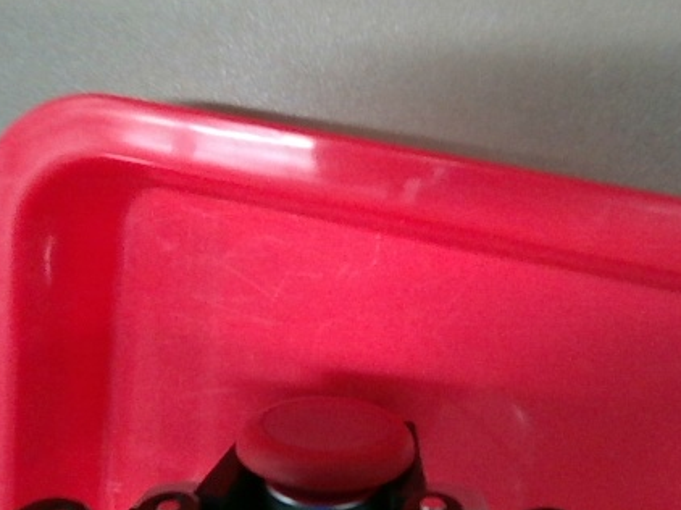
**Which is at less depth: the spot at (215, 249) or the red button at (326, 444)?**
the red button at (326, 444)

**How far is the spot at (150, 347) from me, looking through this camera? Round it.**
approximately 18 centimetres

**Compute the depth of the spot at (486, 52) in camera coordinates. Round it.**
approximately 14 centimetres

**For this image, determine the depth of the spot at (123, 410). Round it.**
approximately 18 centimetres

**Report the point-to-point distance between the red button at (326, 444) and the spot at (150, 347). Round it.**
approximately 7 centimetres

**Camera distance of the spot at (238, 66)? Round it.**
approximately 16 centimetres

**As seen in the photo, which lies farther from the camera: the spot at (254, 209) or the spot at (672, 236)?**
the spot at (254, 209)

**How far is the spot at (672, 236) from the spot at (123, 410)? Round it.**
approximately 15 centimetres

